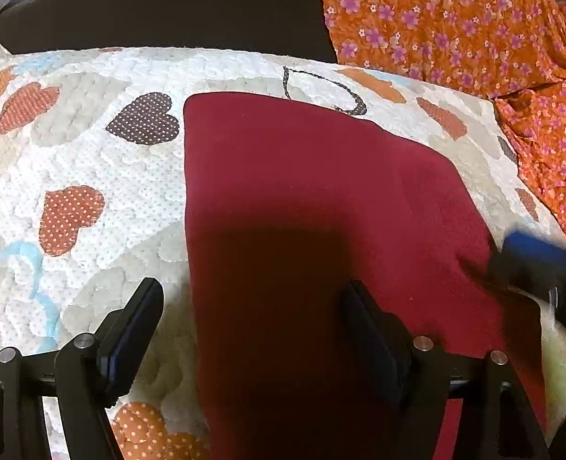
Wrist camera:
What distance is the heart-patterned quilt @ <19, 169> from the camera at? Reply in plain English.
The range from the camera to the heart-patterned quilt @ <19, 169> is 167 millimetres.

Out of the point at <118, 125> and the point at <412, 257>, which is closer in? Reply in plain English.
Between the point at <118, 125> and the point at <412, 257>, the one that comes first in depth is the point at <412, 257>.

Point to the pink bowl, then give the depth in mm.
I can't find the pink bowl in this picture.

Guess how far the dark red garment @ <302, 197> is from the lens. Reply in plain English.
The dark red garment @ <302, 197> sits 131 millimetres from the camera.

